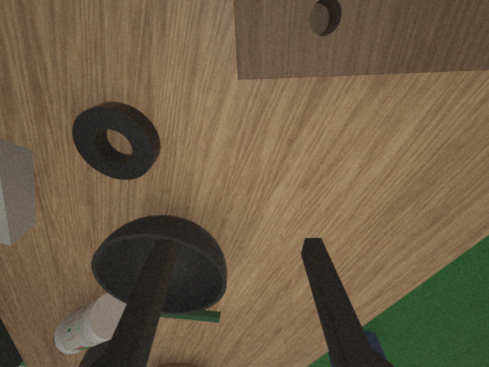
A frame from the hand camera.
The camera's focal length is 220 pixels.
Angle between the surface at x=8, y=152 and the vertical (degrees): 0°
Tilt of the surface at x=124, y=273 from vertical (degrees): 20°
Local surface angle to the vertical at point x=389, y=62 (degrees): 90°
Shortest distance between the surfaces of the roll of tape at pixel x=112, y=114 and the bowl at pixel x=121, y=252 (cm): 4 cm
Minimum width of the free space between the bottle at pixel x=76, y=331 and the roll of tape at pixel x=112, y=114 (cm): 23 cm
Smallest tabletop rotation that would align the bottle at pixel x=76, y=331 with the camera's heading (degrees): 52°
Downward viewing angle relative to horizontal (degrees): 57°
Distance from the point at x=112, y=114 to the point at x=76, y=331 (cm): 33 cm
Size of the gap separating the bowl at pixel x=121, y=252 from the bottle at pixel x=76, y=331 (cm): 10 cm
